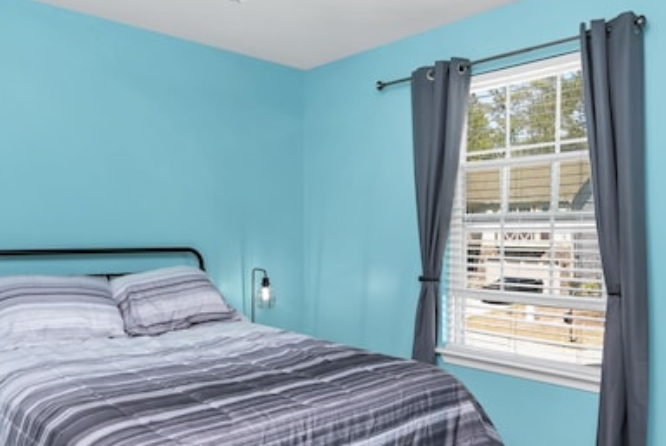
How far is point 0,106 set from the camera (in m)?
3.13

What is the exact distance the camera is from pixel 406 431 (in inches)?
80.7

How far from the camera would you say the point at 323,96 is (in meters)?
4.66

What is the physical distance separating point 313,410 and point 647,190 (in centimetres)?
213

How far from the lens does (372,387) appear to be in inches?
82.2

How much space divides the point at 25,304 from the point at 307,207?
2.46m

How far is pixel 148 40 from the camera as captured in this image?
12.5ft

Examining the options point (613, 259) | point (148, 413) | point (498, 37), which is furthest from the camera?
point (498, 37)

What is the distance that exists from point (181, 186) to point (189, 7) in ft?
3.84

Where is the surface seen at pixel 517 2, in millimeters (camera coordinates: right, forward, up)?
(1059, 3521, 1273)

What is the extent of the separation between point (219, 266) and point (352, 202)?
111cm

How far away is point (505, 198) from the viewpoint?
361cm

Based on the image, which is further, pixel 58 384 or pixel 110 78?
pixel 110 78

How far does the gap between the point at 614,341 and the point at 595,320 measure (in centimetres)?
26

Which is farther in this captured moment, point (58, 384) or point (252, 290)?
point (252, 290)

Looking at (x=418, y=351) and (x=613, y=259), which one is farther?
(x=418, y=351)

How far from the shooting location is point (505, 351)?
359 cm

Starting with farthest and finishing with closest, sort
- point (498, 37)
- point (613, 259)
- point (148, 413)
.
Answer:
point (498, 37)
point (613, 259)
point (148, 413)

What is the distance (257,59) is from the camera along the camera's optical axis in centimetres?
447

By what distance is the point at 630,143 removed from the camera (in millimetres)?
2932

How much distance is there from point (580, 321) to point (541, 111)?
1.21 m

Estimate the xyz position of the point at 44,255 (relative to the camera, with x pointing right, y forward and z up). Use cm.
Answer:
(-170, 325, -19)

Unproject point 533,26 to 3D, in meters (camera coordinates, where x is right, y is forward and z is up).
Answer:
(1.13, 3.46, 1.11)
